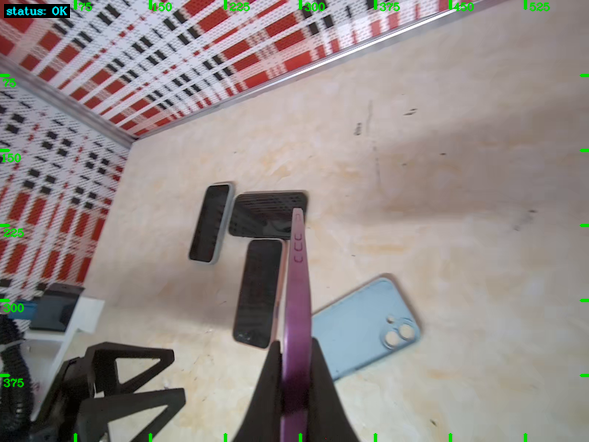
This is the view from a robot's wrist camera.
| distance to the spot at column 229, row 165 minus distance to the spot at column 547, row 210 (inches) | 10 |
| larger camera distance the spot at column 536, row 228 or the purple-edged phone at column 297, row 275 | spot at column 536, row 228 |
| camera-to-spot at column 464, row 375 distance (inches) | 10 |
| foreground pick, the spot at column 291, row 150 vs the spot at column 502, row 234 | spot at column 502, row 234 |
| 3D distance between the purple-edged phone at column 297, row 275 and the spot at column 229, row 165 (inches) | 19 |
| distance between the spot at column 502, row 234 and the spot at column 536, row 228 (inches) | 1 |
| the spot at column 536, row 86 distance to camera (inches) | 12 |
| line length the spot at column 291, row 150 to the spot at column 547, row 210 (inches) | 13 |
